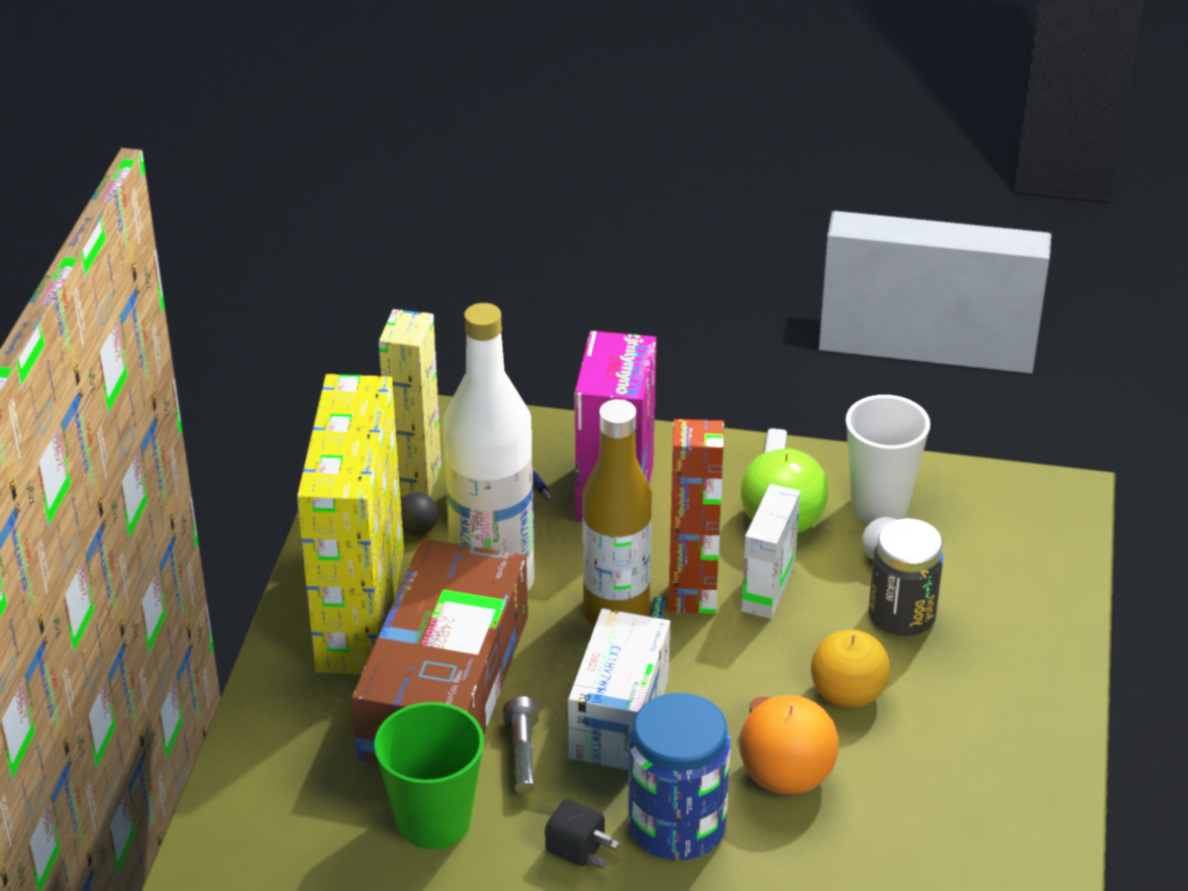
Is the bottle located at column 617, row 521 in excess of 1 m from the lens?
=> Yes.
Checking: how far is the box located at column 350, row 520 from my camera right now?
=> 2.00 m.
Let me know the depth of the jar located at column 906, row 577.
=> 2.10 m.
Distance of point column 665, row 613 from the lens?
=> 2.18 m.
